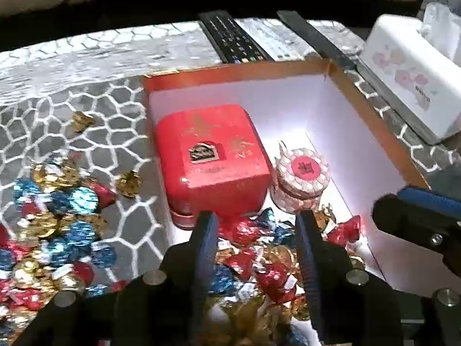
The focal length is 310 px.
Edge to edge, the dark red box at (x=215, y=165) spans 2.8 in.
